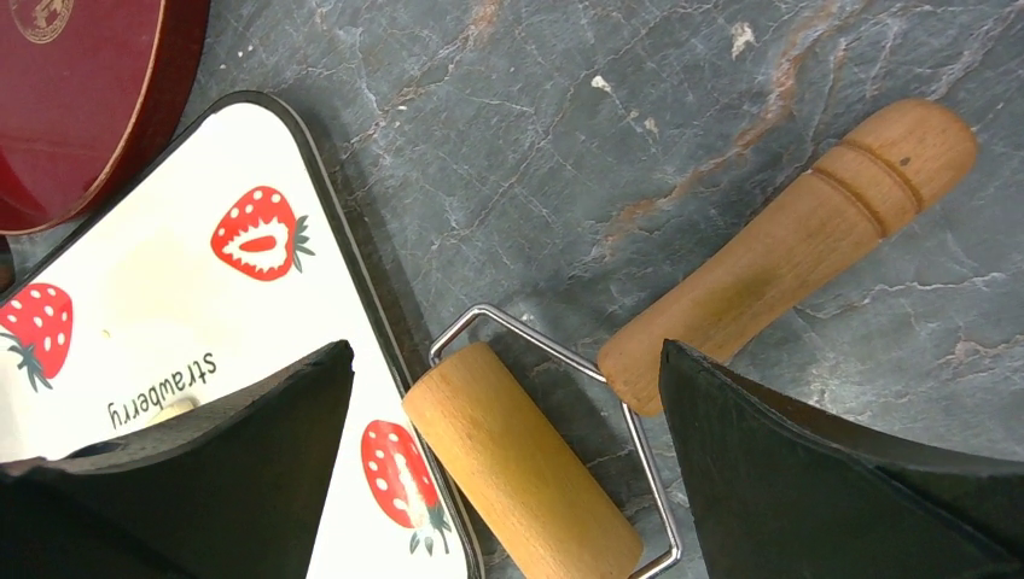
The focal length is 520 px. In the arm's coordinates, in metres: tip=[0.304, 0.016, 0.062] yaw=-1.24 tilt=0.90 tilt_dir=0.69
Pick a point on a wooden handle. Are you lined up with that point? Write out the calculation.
Wooden handle: pixel (901, 159)
Spot straight below the gripper: (550, 333)
Offset right in the picture ≈ 0.098 m
Offset up in the picture ≈ 0.052 m
Picture right, in the arm's axes = (cos(yaw), sin(yaw)) = (cos(-1.24), sin(-1.24)) = (0.325, -0.946)
Picture up, in the arm's axes = (-sin(yaw), cos(yaw)) = (0.946, 0.325)
Move = offset right · picture right + offset up · picture up = 0.098 · (0.325, -0.946) + 0.052 · (0.946, 0.325) = (0.081, -0.076) m
Goal = tip + move = (0.304, 0.016) + (0.081, -0.076) = (0.385, -0.060) m
Length of the move = √(0.081² + (-0.076)²) = 0.111 m
Lined up (within 0.02 m)? 0.111 ≥ 0.02, so no
